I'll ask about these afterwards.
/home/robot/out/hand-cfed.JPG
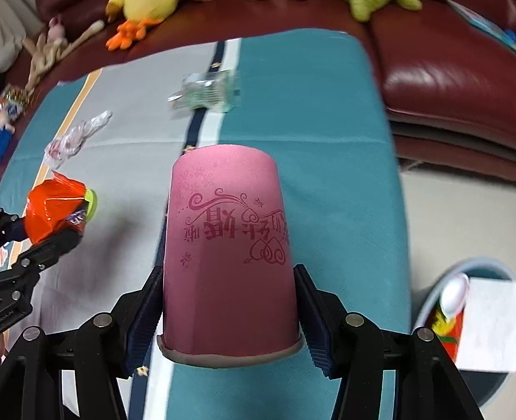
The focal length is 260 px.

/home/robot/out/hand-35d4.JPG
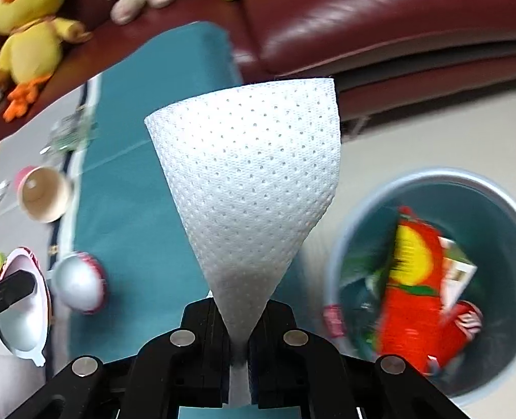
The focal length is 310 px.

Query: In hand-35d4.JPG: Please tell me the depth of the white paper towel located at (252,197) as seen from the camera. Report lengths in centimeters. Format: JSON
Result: {"answer_cm": 6.5}
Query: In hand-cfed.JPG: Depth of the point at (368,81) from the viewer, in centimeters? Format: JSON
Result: {"answer_cm": 30.2}
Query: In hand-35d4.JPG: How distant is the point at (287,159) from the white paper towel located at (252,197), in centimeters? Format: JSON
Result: {"answer_cm": 1.1}
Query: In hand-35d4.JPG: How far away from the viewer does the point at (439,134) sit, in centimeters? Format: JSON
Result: {"answer_cm": 75.5}
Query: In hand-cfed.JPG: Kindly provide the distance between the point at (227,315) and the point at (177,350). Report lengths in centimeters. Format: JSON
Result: {"answer_cm": 2.4}
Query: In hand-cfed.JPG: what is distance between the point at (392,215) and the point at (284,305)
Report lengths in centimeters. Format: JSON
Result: {"answer_cm": 19.2}
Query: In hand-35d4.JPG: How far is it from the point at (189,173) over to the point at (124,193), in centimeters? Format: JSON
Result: {"answer_cm": 28.8}
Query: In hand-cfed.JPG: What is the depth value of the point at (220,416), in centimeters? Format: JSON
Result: {"answer_cm": 18.7}
